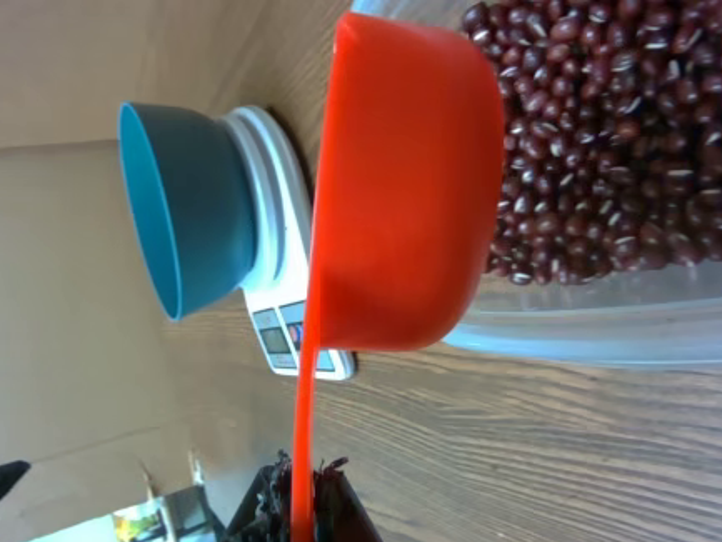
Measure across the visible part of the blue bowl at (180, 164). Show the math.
Actual span ~ 13.8 cm
Edge pixels: (167, 107), (215, 299)
Span in the image = sqrt((215 - 167)**2 + (299 - 107)**2) = 198 px
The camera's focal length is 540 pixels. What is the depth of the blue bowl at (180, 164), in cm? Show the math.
Distance = focal length * actual span / span in the image = 540 * 13.8 / 198 = 37.6 cm
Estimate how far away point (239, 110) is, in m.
0.413
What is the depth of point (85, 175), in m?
1.099
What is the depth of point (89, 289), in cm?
111.0
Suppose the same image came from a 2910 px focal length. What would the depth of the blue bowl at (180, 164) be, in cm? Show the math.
Distance = focal length * actual span / span in the image = 2910 * 13.8 / 198 = 202.8 cm
